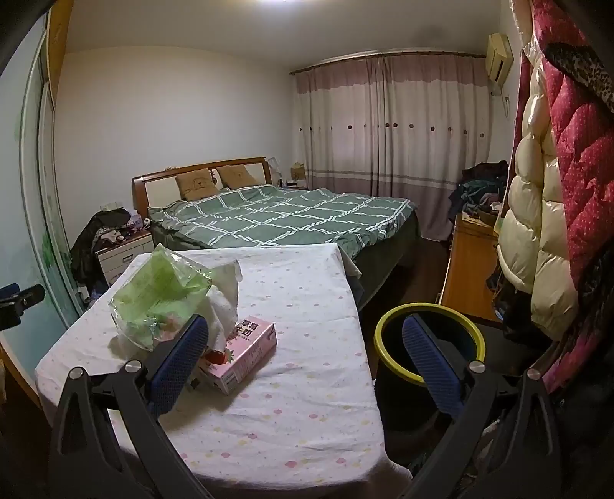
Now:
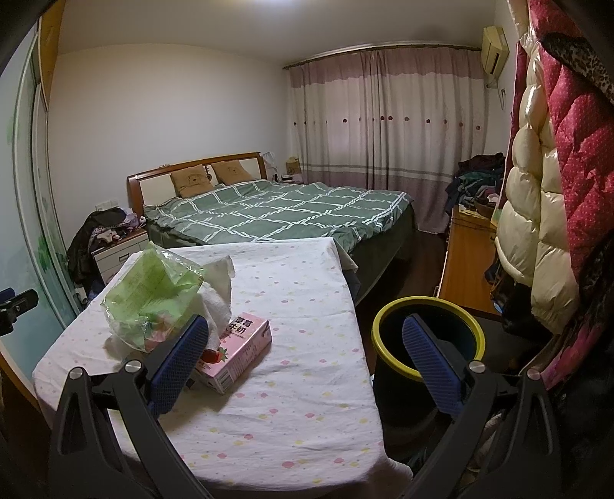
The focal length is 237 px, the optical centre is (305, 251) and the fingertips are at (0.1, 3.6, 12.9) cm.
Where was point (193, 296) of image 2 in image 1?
[202, 298]
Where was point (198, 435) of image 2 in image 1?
[202, 435]
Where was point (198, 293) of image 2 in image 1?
[206, 296]
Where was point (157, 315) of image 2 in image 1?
[165, 316]
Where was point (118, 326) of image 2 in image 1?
[126, 326]
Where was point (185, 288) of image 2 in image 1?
[193, 290]
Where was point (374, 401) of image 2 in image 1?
[376, 404]
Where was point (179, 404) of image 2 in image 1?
[181, 404]
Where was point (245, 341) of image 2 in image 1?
[251, 343]
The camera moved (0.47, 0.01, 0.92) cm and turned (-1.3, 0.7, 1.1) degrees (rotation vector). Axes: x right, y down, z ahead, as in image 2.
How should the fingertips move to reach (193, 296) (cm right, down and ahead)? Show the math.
Same point in image 1: (202, 298)
Lens distortion: small
Corrected for the turn = (202, 298) rotated by (1.3, -0.7, -1.1) degrees = (200, 295)
Parallax in x = 200 - 193 = 7 px, too small to triangulate
Depth ≈ 25.1 cm
Right of the camera ≈ -13.0 cm
Down from the camera ≈ 5.3 cm
Offset = (right, down, depth) - fingertips = (-13.0, 5.3, 25.1) - (0.1, 3.6, 12.9) = (-13.1, 1.7, 12.2) cm
Between the fingers? no
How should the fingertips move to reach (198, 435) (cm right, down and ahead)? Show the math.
Same point in image 1: (202, 435)
Lens distortion: too large to triangulate
Depth ≈ 18.5 cm
Right of the camera ≈ -12.1 cm
Down from the camera ≈ 21.0 cm
Offset = (right, down, depth) - fingertips = (-12.1, 21.0, 18.5) - (0.1, 3.6, 12.9) = (-12.2, 17.4, 5.6) cm
Between the fingers? no
